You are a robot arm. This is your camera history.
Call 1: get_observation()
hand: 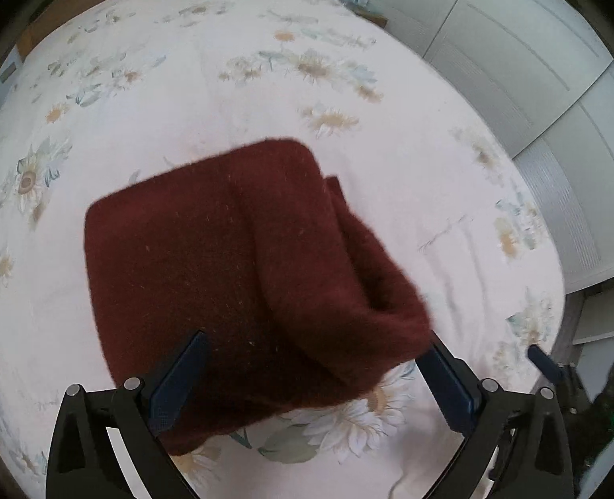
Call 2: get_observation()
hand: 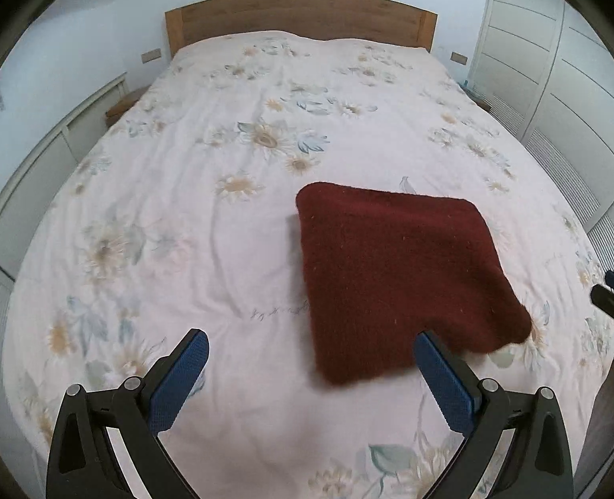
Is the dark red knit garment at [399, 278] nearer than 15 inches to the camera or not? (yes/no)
Yes
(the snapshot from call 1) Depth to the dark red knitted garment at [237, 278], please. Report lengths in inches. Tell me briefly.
The dark red knitted garment at [237, 278] sits about 5.7 inches away.
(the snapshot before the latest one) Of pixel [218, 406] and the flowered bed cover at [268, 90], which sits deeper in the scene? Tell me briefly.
The flowered bed cover at [268, 90], it's more distant.
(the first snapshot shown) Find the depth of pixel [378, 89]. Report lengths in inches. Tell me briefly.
I'd estimate 13.6 inches.
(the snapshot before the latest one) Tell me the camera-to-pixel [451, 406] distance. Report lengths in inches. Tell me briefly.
Depth: 2.6 inches.
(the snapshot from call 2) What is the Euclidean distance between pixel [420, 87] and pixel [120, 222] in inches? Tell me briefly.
Looks like 44.4 inches.
